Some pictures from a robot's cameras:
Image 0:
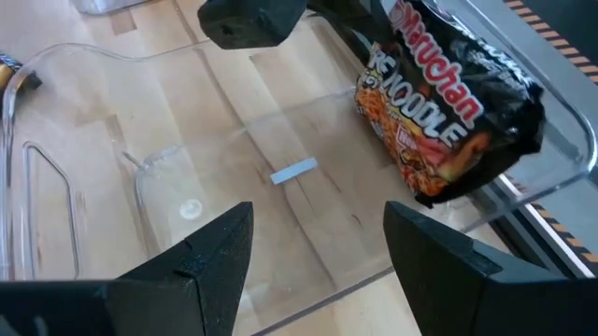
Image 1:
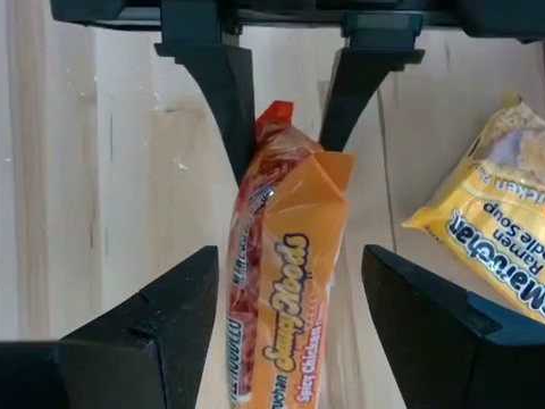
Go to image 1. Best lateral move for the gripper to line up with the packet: right.
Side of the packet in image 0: right.
